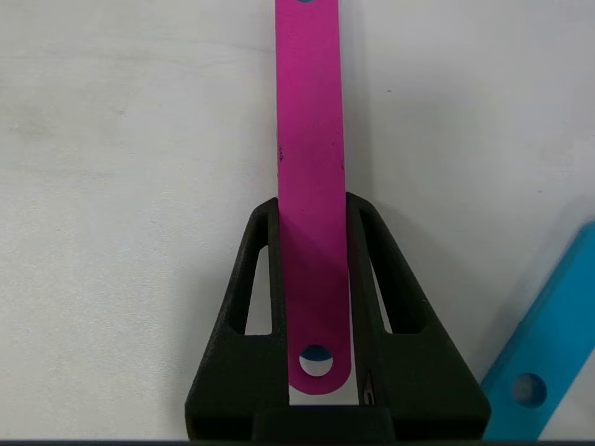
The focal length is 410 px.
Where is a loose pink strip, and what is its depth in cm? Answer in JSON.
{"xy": [310, 154], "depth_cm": 11.4}
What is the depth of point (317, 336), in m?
0.12
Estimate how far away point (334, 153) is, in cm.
11.4
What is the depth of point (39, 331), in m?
0.12
